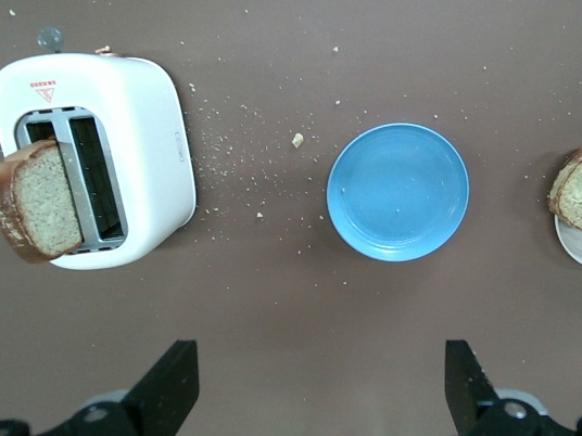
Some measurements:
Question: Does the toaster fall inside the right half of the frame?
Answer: No.

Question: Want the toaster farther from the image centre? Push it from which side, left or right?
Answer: Right.

